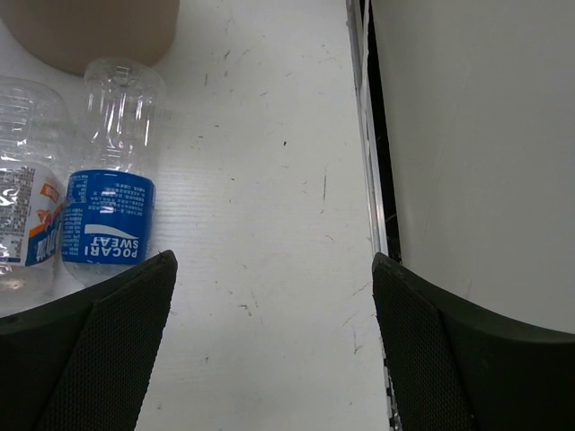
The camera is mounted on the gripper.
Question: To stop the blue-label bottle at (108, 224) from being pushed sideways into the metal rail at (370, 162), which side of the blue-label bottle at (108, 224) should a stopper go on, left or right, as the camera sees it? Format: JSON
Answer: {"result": "right"}

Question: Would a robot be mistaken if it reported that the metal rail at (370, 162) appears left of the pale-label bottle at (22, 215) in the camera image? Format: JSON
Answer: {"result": "yes"}

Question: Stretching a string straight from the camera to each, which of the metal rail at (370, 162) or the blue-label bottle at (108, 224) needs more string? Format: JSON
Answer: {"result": "the metal rail"}

